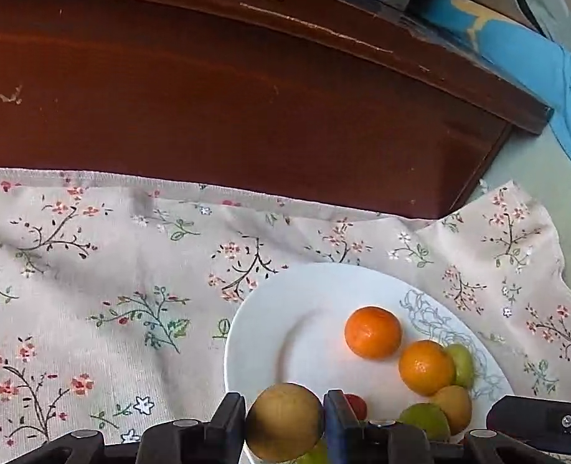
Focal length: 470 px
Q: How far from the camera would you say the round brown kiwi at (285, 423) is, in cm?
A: 13.7 centimeters
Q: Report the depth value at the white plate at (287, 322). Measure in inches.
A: 10.2 inches
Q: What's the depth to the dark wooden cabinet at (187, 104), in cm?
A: 27.2 centimeters
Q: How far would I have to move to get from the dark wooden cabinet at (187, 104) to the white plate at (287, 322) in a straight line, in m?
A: 0.143 meters
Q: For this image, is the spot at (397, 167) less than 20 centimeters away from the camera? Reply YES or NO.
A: NO
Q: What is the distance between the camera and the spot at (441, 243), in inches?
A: 16.2 inches
